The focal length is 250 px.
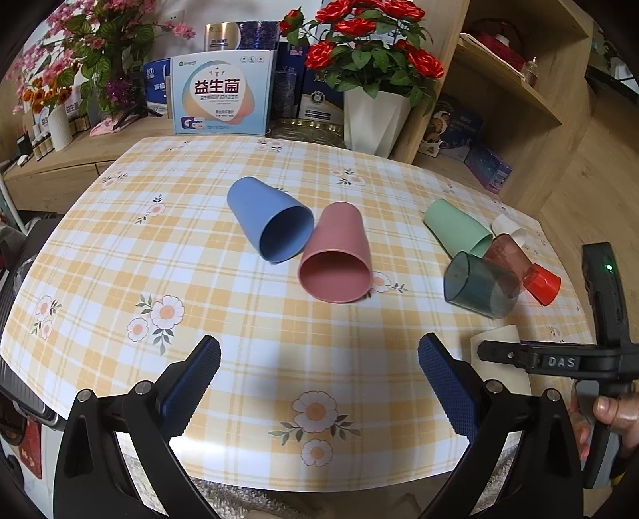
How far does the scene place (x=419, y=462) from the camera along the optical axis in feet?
0.522

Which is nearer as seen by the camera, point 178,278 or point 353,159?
point 178,278

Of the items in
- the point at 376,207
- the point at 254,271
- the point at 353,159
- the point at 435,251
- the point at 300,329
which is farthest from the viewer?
the point at 353,159

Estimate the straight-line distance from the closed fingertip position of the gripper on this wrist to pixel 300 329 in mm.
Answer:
107

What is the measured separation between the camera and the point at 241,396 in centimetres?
18.1

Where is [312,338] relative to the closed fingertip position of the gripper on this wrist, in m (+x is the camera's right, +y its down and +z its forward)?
(-0.006, 0.035, 0.098)

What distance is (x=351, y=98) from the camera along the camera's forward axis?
17.52 inches

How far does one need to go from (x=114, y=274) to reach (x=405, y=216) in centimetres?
43.4

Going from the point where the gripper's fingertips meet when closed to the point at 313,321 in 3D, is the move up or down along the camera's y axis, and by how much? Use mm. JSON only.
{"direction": "down", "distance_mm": 21}

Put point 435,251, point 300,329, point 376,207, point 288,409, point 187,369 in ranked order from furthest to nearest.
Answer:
1. point 376,207
2. point 435,251
3. point 300,329
4. point 288,409
5. point 187,369

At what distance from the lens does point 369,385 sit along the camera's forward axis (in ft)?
0.677

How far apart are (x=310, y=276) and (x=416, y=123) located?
45.5 cm

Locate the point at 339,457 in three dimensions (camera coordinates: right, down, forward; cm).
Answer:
(1.8, 16.1, 16.0)

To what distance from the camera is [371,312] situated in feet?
0.847

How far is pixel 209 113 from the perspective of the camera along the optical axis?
504 mm

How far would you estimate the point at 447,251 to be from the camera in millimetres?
339

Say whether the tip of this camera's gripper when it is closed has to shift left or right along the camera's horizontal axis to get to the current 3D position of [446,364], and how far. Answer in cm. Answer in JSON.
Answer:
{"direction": "right", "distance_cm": 5.0}

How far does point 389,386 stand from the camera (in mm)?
208

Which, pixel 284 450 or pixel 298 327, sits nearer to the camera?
pixel 284 450

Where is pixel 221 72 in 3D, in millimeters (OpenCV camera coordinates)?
(-231, -463, 419)

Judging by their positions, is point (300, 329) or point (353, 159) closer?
point (300, 329)

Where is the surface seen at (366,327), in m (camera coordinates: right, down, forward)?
(0.049, 0.064, 0.246)

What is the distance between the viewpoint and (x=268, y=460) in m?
0.149

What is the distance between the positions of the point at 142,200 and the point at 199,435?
0.340 metres

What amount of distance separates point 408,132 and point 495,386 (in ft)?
1.934

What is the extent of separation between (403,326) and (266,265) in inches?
6.57
